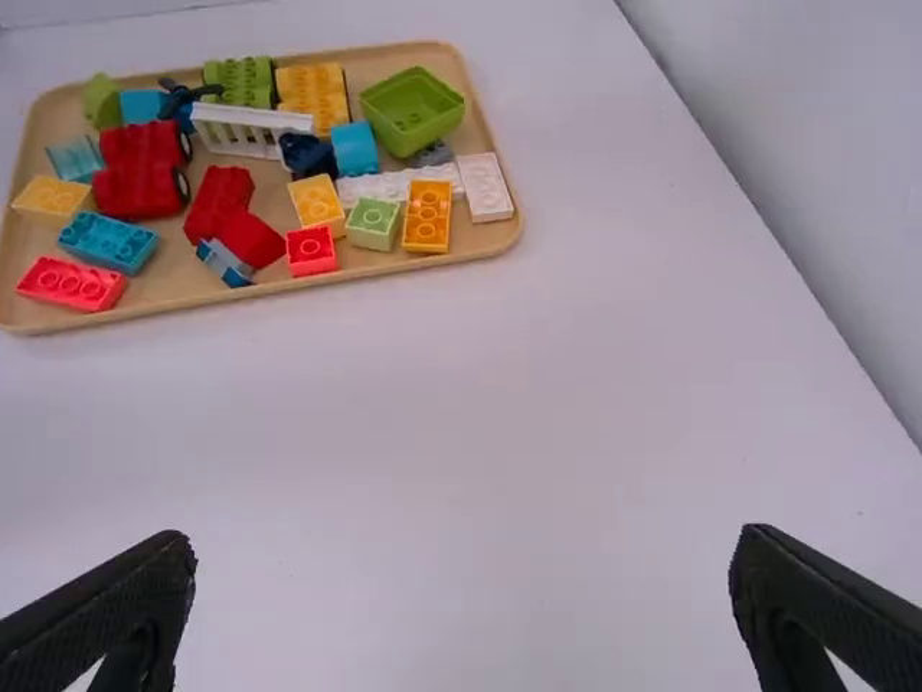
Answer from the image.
How far is the orange-yellow block near [427, 219] in front of your fingers, counting only the direction they point? Reply in plain English.

33.9 centimetres.

Tell me which way, left or right, the TCP should go for the yellow block near [314, 201]. Reply in plain English.

Looks like left.

Estimate how much forward motion is left before the fingertips come level with the green box near [411, 108]. Reply in plain English.

I'd say 43.7 centimetres.

In gripper-forward terms, how far away is the wheel near [180, 180] from the tips? Reply in plain English.

That'd be 37.2 centimetres.

Is the orange-yellow block near [427, 219] positioned to the left or right of the gripper in this frame? Reply in plain English.

I'd say left.

How far do the fingertips need to slide left or right to match up with the wheel near [180, 180]? Reply in plain English.

Something like 21.8 centimetres left.

Which way should you move, and how far in each direction, so you point directly at the green box near [411, 108]? Reply in plain English.

4.5 centimetres left and 5.1 centimetres up.

